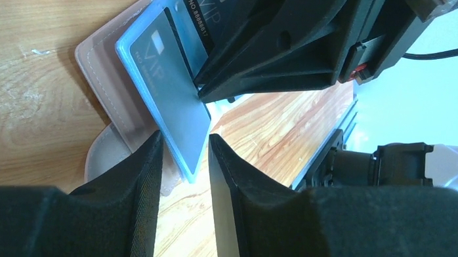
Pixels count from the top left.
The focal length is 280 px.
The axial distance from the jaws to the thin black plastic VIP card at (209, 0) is 3.0in.
